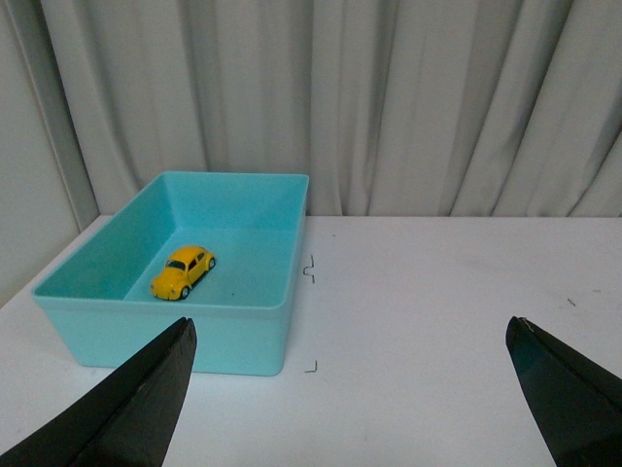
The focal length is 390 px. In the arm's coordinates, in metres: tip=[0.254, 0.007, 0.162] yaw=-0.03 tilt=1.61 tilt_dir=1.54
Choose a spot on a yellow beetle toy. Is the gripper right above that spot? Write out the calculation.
Yellow beetle toy: pixel (182, 272)
Going straight down, the gripper lands: below the image
Gap right in the image ≈ -0.165 m
Gap up in the image ≈ 0.326 m
Image right, in the arm's axes = (cos(yaw), sin(yaw)) = (cos(-0.03), sin(-0.03)) = (1.000, -0.030)
Image up, in the arm's axes = (-sin(yaw), cos(yaw)) = (0.030, 1.000)
Move = gap right × image right + gap up × image up = -0.165 × (1.000, -0.030) + 0.326 × (0.030, 1.000) = (-0.155, 0.331) m
New position = tip + move = (0.254, 0.007) + (-0.155, 0.331) = (0.099, 0.338) m
Distance to move = √((-0.155)² + 0.331²) = 0.365 m
Lined up (within 0.02 m)? 0.365 ≥ 0.02, so no
